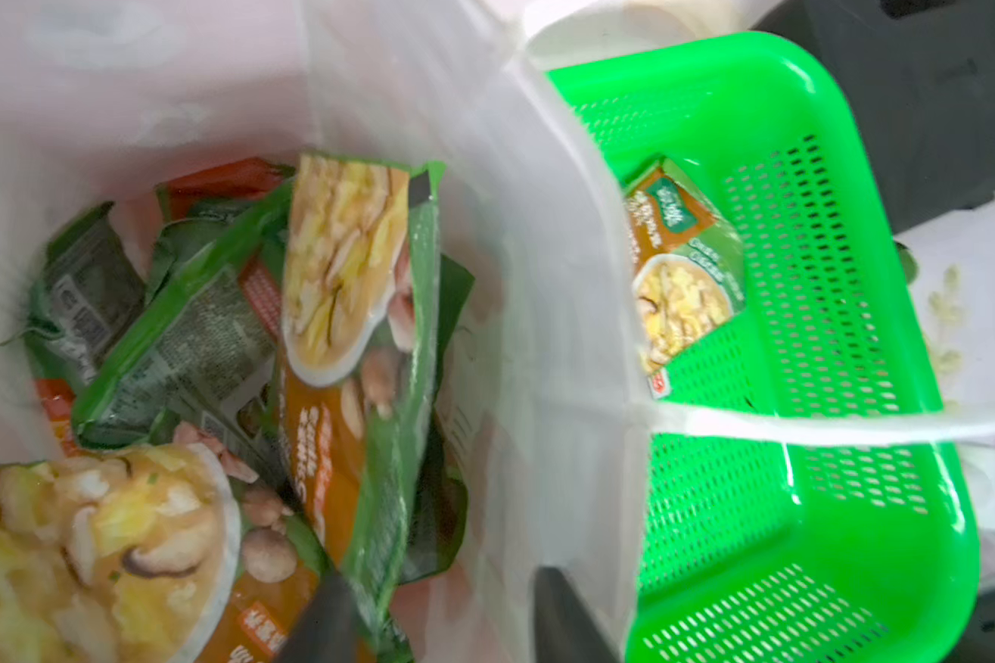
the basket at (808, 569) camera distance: 38 centimeters
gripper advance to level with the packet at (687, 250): 31 centimeters
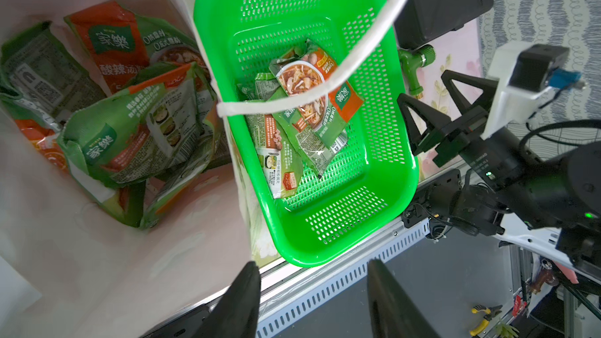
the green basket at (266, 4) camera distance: 31 centimeters
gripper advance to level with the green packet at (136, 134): 13 centimeters
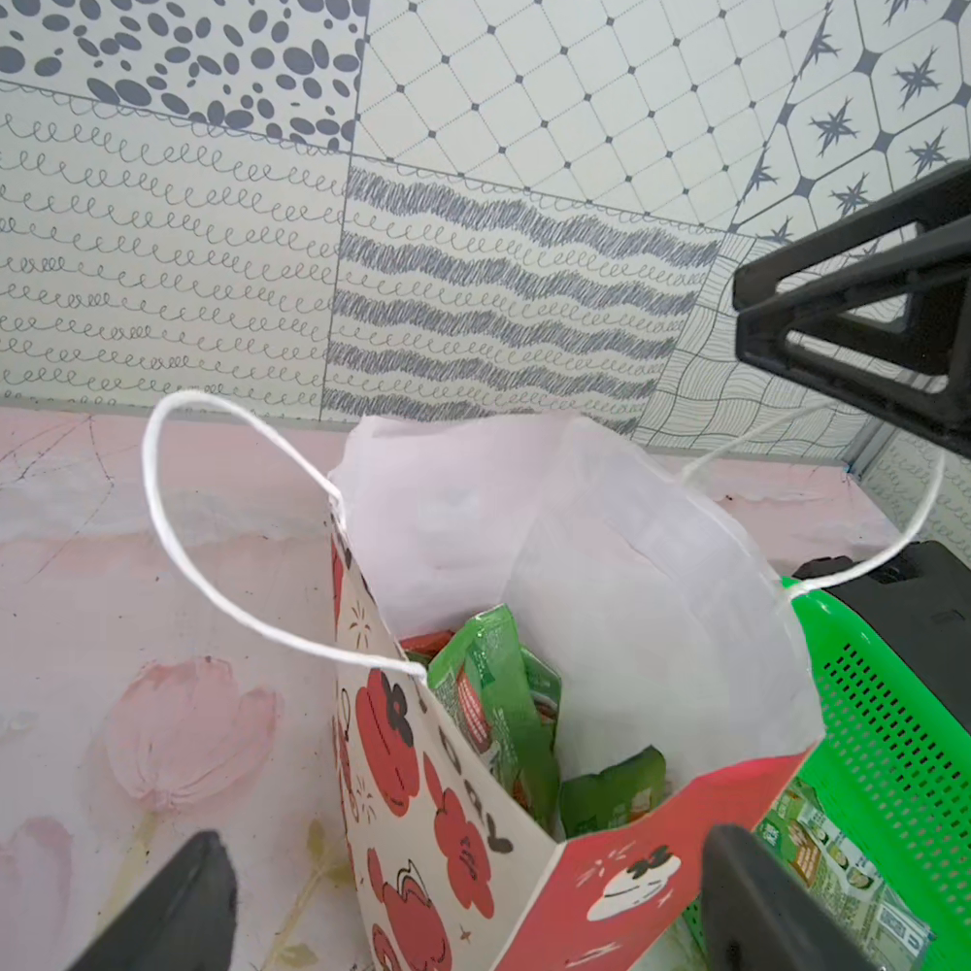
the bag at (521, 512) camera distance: 39 centimeters
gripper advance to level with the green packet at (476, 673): 24 centimeters
